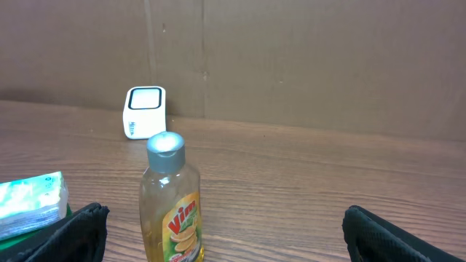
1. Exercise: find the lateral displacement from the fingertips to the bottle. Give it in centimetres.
Left 5.2 cm.
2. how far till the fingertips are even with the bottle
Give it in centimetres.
8.7 cm.
